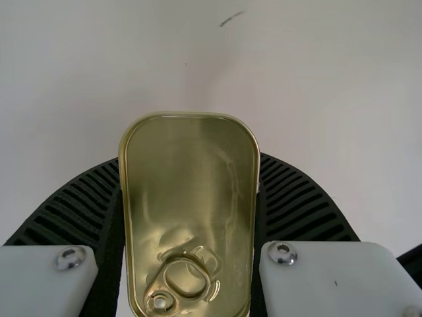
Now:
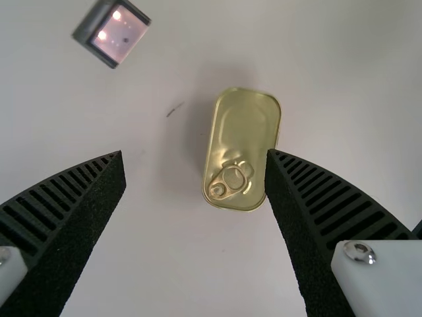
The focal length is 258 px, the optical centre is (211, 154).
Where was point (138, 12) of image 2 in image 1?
out of view
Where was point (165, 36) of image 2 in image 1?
out of view
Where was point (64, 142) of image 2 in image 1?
[108, 36]
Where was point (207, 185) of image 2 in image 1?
moved
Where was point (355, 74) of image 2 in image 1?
out of view
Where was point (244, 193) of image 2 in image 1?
moved
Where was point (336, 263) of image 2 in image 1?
on the gripper
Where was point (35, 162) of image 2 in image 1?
[75, 51]
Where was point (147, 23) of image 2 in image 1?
out of view
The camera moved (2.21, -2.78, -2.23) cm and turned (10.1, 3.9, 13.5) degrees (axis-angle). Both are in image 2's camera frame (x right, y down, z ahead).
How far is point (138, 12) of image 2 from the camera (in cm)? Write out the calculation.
In image 1: out of view, so can't triangulate
Depth by eye ≈ 25.2 cm
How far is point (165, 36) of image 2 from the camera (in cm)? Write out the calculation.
In image 1: out of view, so can't triangulate
Depth by eye ≈ 25.6 cm
